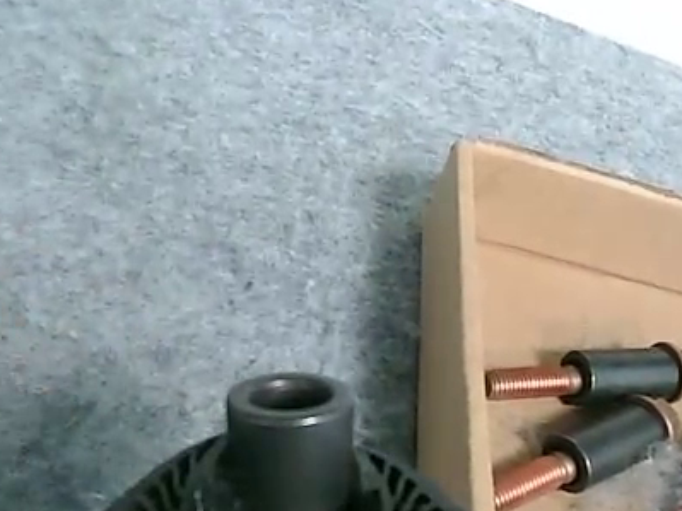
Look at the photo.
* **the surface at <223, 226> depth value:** 25.5 cm
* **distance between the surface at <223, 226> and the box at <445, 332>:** 8.4 cm
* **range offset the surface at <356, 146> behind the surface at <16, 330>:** 9.7 cm
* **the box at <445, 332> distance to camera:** 21.7 cm
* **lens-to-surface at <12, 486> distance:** 17.9 cm
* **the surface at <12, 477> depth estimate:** 18.0 cm
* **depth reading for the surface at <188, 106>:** 29.0 cm
